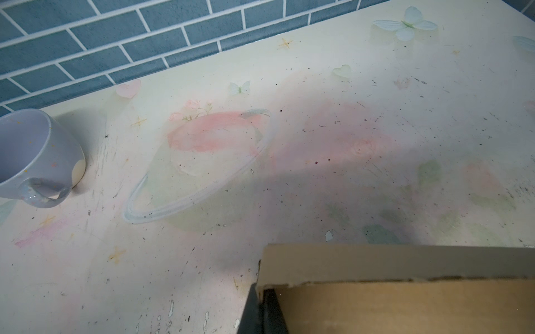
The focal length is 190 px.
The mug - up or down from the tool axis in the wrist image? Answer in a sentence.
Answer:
Judging by the wrist camera, the tool tip reaches alignment with the mug by moving up.
